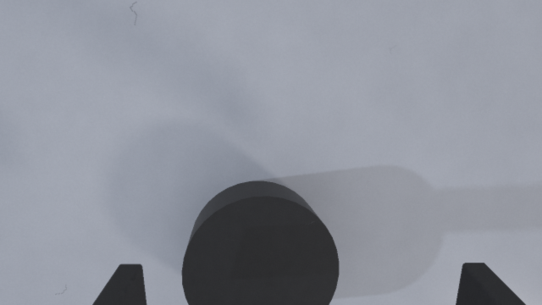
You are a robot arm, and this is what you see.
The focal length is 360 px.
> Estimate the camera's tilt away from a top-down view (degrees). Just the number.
10
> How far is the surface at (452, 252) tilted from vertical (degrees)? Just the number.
90
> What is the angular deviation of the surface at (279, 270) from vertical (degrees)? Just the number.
90
